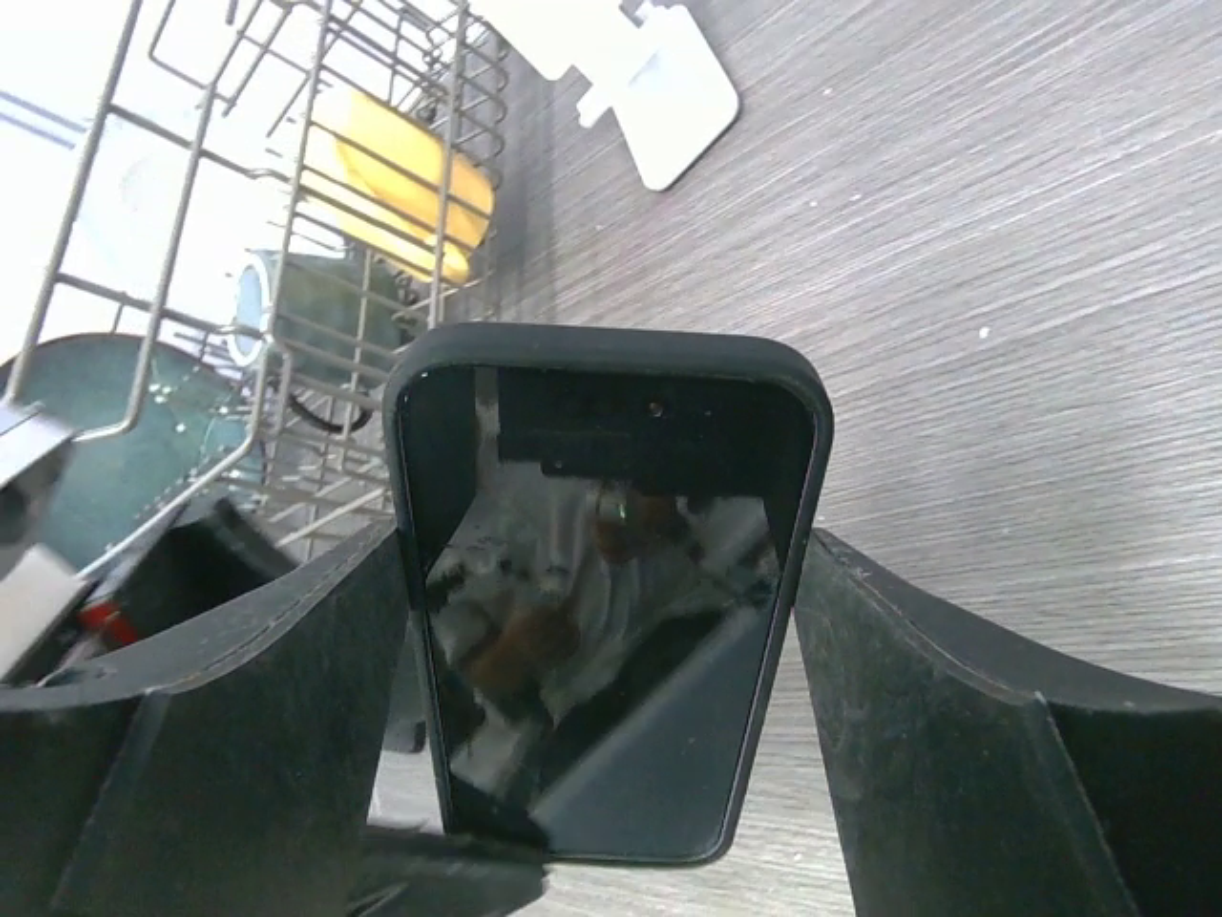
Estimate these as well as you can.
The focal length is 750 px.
Set the gripper width for the black phone at <608, 488>: how wide is it?
A: 42 mm B: 24 mm C: 73 mm D: 127 mm
C
